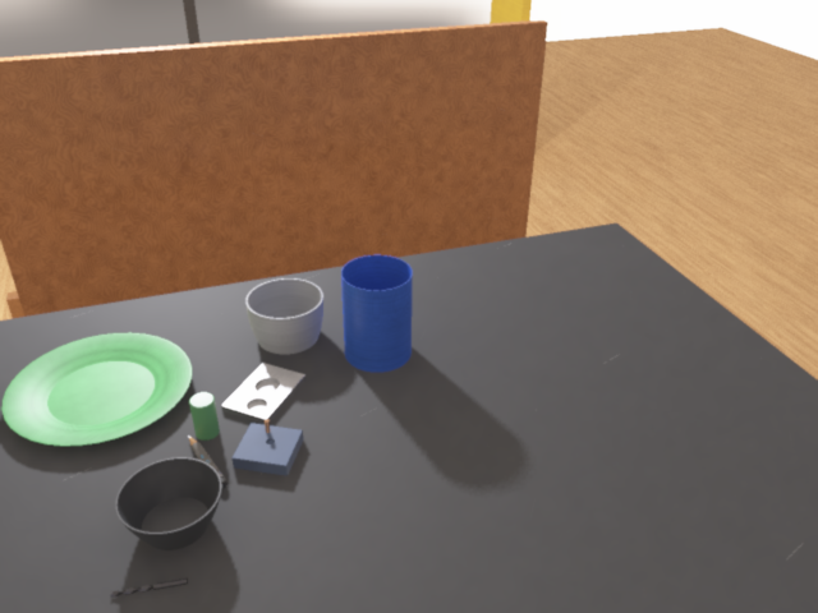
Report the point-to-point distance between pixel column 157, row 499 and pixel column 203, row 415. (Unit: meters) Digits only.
0.11
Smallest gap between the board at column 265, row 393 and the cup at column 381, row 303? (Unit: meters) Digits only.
0.06
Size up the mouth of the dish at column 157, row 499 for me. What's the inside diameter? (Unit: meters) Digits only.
0.10
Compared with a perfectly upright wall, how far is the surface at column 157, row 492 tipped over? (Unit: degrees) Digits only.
25
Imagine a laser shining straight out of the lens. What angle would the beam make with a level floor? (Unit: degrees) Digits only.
33
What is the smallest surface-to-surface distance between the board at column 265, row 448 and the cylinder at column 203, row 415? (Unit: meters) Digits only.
0.04
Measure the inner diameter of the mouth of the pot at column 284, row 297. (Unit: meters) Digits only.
0.10
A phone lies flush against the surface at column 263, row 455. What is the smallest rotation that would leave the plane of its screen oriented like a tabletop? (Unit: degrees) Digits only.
1
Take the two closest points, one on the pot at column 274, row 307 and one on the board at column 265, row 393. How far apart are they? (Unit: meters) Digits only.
0.03
